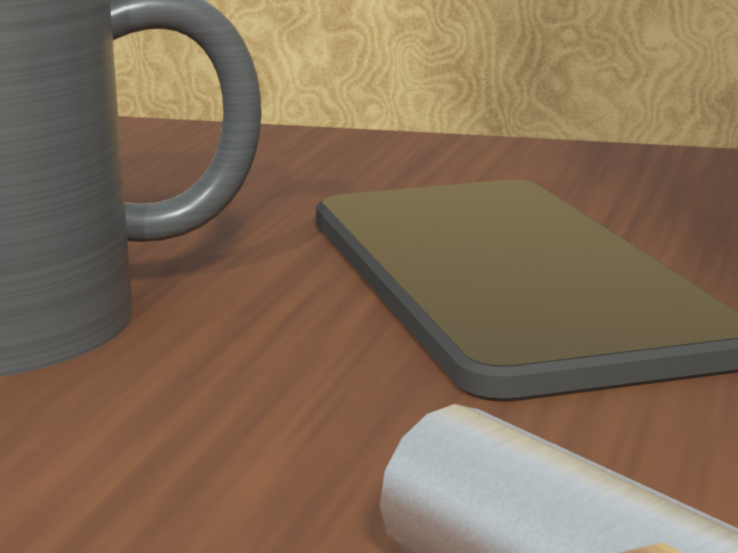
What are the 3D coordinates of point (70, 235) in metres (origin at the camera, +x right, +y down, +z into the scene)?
(-0.068, -0.009, 0.327)

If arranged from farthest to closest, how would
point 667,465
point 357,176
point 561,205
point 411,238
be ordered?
point 357,176, point 561,205, point 411,238, point 667,465

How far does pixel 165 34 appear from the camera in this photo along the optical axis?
2.779 feet

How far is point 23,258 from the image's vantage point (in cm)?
32.0

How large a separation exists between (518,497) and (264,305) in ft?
0.538

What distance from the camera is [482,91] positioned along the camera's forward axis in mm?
800

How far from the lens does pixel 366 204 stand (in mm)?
428

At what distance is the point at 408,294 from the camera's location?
350 mm

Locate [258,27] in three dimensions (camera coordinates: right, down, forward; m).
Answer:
(-0.064, -0.144, 0.828)

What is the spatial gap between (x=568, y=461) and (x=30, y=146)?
0.502ft

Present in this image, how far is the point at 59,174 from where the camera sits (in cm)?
32.1

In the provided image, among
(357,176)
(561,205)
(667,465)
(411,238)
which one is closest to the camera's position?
(667,465)

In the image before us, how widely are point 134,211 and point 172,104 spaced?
51.0cm

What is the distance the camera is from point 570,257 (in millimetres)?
376

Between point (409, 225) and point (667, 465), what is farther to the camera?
point (409, 225)

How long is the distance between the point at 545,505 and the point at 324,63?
24.96 inches

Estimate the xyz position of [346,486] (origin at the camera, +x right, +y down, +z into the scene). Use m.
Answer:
(-0.004, 0.040, 0.270)

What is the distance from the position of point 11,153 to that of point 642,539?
174 mm

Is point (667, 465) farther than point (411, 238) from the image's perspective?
No

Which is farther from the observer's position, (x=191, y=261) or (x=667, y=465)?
(x=191, y=261)

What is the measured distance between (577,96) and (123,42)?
274mm

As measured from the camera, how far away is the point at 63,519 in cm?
26.0

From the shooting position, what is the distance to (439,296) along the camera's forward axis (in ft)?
1.141
